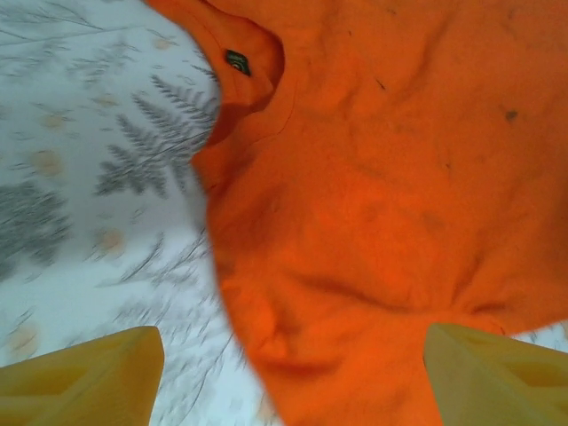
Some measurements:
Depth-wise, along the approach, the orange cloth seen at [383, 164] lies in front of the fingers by 0.18 metres.
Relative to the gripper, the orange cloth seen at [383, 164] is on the right.
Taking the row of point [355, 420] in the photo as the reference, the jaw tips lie above it.
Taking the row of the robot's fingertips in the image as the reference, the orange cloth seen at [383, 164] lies above it.
